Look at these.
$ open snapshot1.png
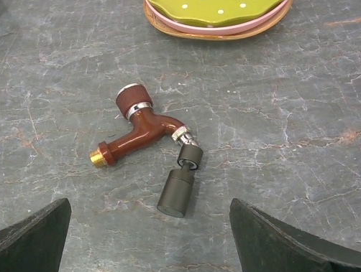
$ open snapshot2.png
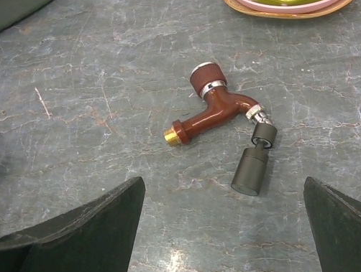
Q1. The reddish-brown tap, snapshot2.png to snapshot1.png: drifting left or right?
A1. Left.

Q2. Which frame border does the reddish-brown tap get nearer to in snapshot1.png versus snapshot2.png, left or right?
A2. Left.

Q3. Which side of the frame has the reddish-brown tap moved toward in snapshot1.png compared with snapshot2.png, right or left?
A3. Left.

